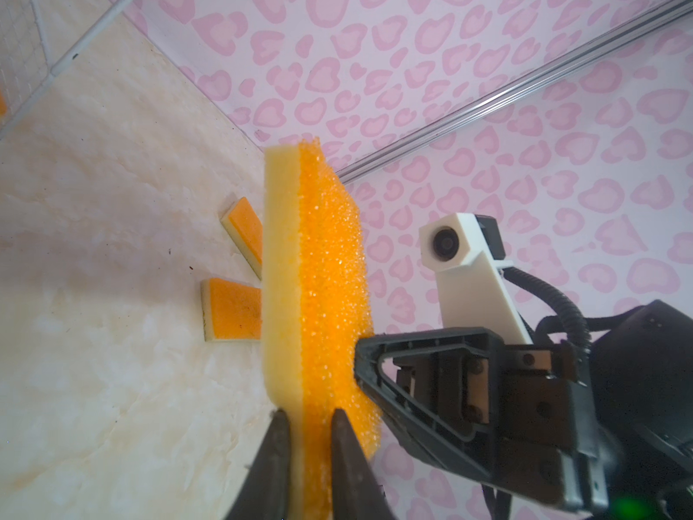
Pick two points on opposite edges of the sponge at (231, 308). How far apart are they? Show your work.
True span ≈ 6.8 cm
Edge pixels: (231, 281), (231, 339)
Span in the image = 339 − 281 = 58 px
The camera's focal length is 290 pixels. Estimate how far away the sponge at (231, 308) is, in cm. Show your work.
Distance from the camera = focal length × true span / span in the image = 290 × 6.8 / 58 = 34.0 cm
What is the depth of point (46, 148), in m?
0.24
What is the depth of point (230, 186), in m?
0.48
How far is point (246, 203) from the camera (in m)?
0.47
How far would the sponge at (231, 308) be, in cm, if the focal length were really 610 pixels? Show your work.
Distance from the camera = focal length × true span / span in the image = 610 × 6.8 / 58 = 71.5 cm
